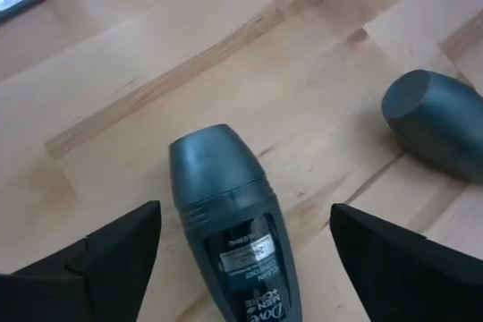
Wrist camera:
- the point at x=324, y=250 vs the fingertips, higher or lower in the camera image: lower
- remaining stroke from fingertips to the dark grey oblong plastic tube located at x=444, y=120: 0.055 metres
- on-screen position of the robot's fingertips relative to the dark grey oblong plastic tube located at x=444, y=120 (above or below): below
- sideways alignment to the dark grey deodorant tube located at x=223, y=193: left: 0.009 metres
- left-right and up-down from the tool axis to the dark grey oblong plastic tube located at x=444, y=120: right: 0.108 metres and up: 0.025 metres
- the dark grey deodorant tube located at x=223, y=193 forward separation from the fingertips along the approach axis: 0.010 metres
